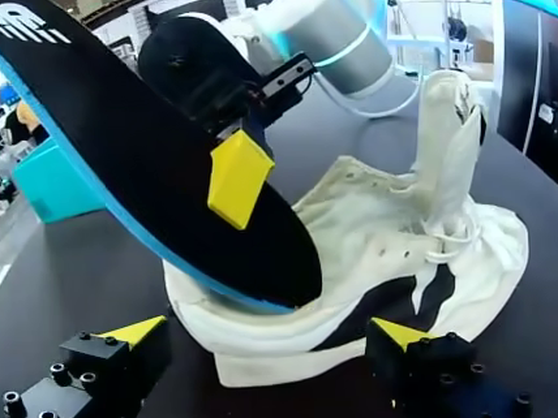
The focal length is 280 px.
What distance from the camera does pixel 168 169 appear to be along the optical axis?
0.101m

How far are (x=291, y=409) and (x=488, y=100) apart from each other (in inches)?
84.88

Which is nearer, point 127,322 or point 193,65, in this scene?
point 193,65

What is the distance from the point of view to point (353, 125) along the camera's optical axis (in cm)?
49.1

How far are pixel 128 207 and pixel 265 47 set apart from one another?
0.732 ft

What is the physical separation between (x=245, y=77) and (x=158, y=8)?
701.7 centimetres

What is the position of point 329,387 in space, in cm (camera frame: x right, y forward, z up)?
(3.6, 16.2, -12.4)

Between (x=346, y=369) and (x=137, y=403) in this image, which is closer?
(x=137, y=403)

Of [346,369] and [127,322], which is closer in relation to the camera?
[346,369]

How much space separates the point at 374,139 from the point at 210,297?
1.298 ft

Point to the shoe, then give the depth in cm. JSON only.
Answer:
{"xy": [403, 237], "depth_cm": 12.6}

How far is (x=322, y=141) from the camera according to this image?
0.455 meters

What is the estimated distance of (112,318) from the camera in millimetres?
231

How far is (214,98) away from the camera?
0.174m

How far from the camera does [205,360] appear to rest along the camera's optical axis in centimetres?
19.1

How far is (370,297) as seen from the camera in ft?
0.419

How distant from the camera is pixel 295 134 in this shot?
49.6cm

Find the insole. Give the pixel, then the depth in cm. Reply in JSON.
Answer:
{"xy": [131, 147], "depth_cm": 8.9}

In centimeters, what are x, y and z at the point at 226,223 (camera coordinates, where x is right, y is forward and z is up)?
(-2.2, 11.4, -0.6)
